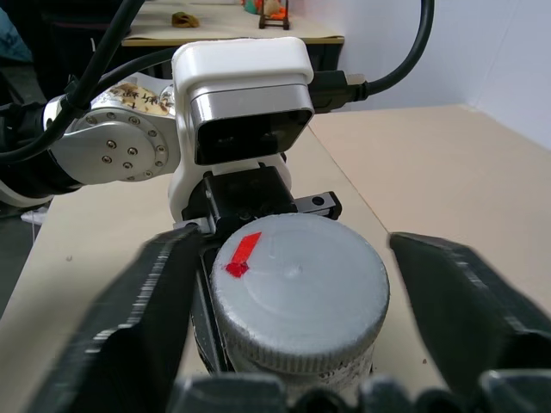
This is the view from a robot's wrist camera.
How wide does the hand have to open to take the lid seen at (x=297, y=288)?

~4.6 cm

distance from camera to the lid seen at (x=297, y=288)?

~8.8 cm

